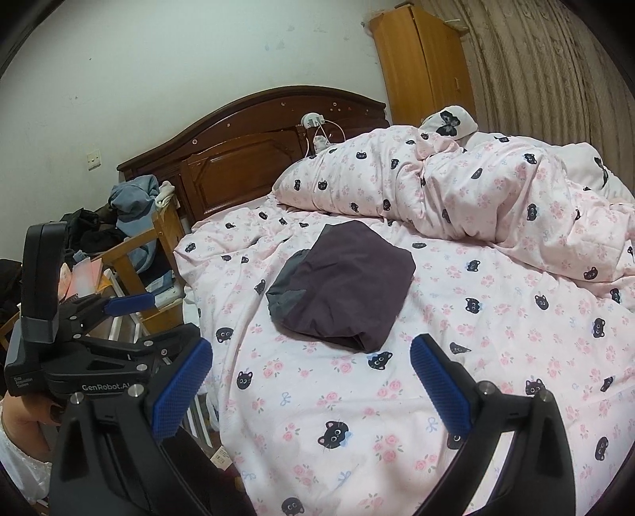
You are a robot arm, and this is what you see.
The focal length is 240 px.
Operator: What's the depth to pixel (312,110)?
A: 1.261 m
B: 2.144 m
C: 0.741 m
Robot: A
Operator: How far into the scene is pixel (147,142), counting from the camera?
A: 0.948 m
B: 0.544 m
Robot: A
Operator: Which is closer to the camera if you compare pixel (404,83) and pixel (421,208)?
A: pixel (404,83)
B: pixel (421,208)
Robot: B
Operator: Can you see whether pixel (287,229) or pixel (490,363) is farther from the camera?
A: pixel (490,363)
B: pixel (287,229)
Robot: B
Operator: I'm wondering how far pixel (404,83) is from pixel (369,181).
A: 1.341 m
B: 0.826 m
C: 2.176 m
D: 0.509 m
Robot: A
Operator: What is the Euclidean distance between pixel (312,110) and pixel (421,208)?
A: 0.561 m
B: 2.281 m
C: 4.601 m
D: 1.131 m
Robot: D
